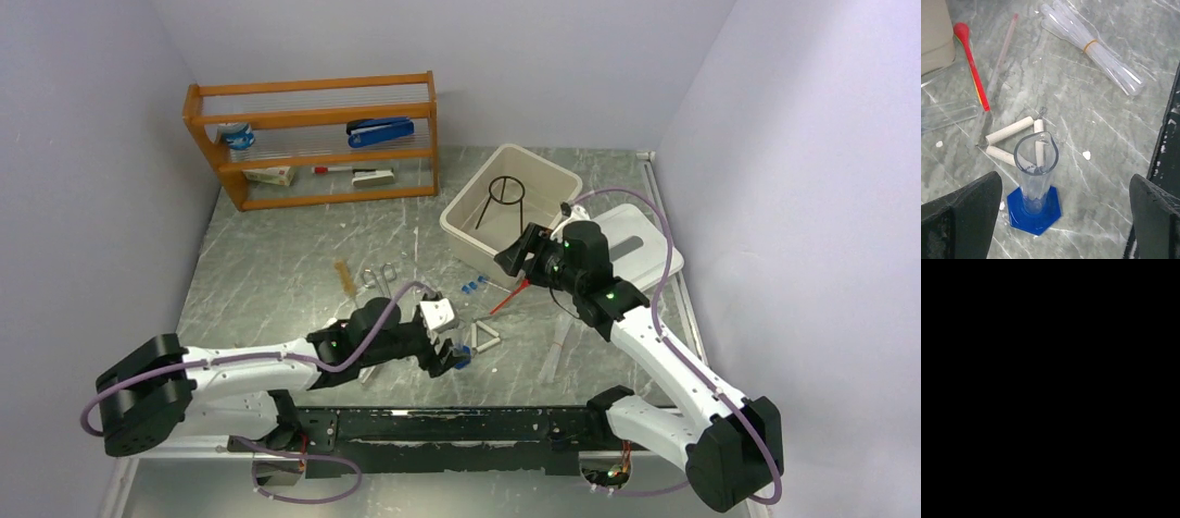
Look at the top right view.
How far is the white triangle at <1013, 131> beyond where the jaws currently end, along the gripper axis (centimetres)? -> 11.5 cm.
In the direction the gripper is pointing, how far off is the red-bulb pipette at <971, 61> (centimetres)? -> 19.2 cm.
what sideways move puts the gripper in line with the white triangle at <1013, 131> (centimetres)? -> Left: 6.3 cm.
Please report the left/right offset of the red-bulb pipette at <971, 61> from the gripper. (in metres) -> Left: 0.118 m.
